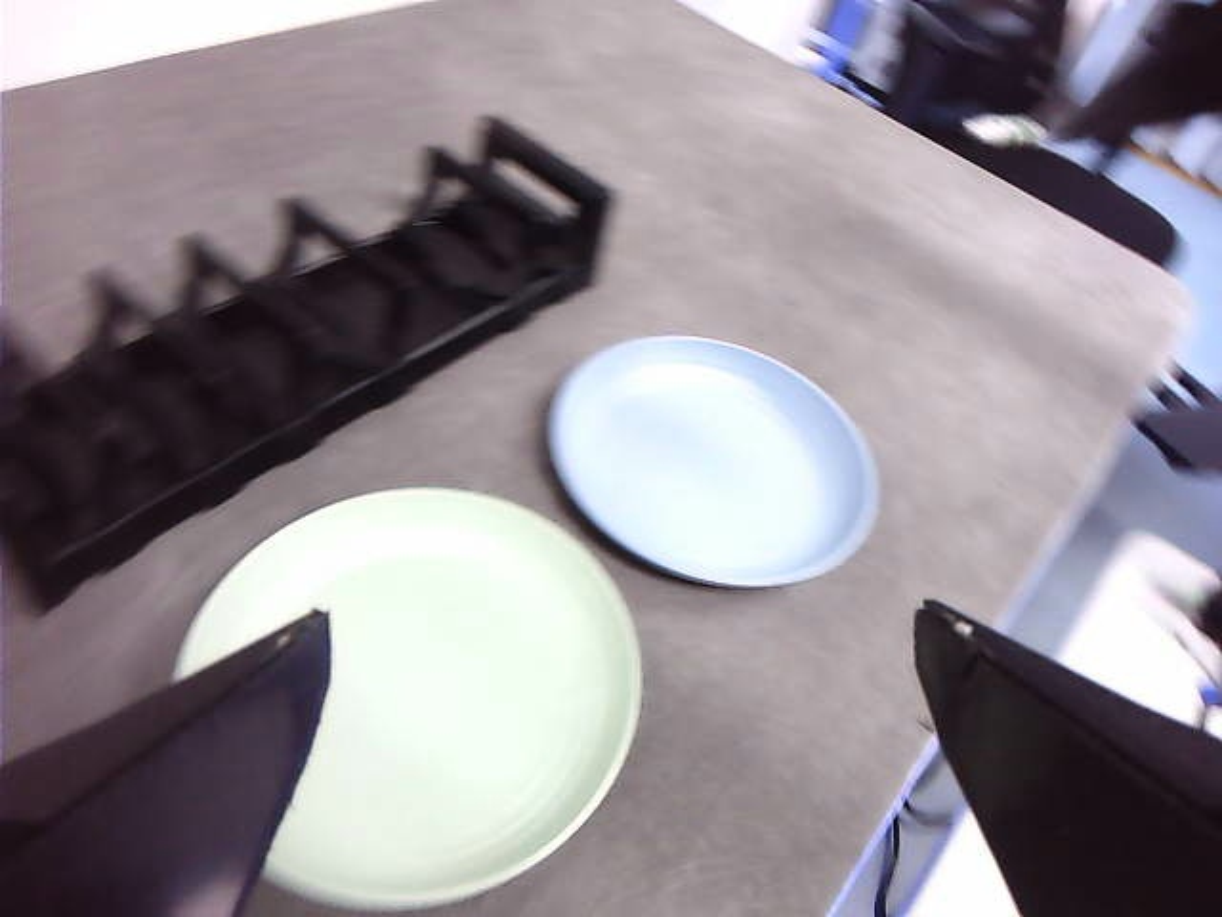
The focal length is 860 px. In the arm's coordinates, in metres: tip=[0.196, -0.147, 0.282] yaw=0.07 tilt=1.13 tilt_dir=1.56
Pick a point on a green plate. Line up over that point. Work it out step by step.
Green plate: pixel (443, 690)
Spot straight below the gripper: below the picture
Gap right in the picture ≈ -0.041 m
Gap up in the picture ≈ 0.132 m
Picture right, in the arm's axes = (cos(yaw), sin(yaw)) = (cos(0.07), sin(0.07)) = (0.998, 0.070)
Picture up, in the arm's axes = (-sin(yaw), cos(yaw)) = (-0.070, 0.998)
Move = gap right × picture right + gap up × picture up = -0.041 × (0.998, 0.070) + 0.132 × (-0.070, 0.998) = (-0.050, 0.129) m
Goal = tip + move = (0.196, -0.147) + (-0.050, 0.129) = (0.146, -0.018) m
Length of the move = √((-0.050)² + 0.129²) = 0.138 m
Lined up before moving (within 0.02 m)? 0.138 ≥ 0.02, so no
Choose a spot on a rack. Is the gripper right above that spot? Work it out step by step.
Rack: pixel (289, 325)
Spot straight below the gripper: below the picture
Gap right in the picture ≈ -0.143 m
Gap up in the picture ≈ 0.288 m
Picture right, in the arm's axes = (cos(yaw), sin(yaw)) = (cos(0.07), sin(0.07)) = (0.998, 0.070)
Picture up, in the arm's axes = (-sin(yaw), cos(yaw)) = (-0.070, 0.998)
Move = gap right × picture right + gap up × picture up = -0.143 × (0.998, 0.070) + 0.288 × (-0.070, 0.998) = (-0.163, 0.277) m
Goal = tip + move = (0.196, -0.147) + (-0.163, 0.277) = (0.033, 0.130) m
Length of the move = √((-0.163)² + 0.277²) = 0.321 m
Lined up (within 0.02 m)? 0.321 ≥ 0.02, so no
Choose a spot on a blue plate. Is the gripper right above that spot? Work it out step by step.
Blue plate: pixel (711, 457)
Spot straight below the gripper: below the picture
Gap right in the picture ≈ 0.102 m
Gap up in the picture ≈ 0.310 m
Picture right, in the arm's axes = (cos(yaw), sin(yaw)) = (cos(0.07), sin(0.07)) = (0.998, 0.070)
Picture up, in the arm's axes = (-sin(yaw), cos(yaw)) = (-0.070, 0.998)
Move = gap right × picture right + gap up × picture up = 0.102 × (0.998, 0.070) + 0.310 × (-0.070, 0.998) = (0.080, 0.317) m
Goal = tip + move = (0.196, -0.147) + (0.080, 0.317) = (0.276, 0.170) m
Length of the move = √(0.080² + 0.317²) = 0.327 m
Lined up (within 0.02 m)? 0.327 ≥ 0.02, so no
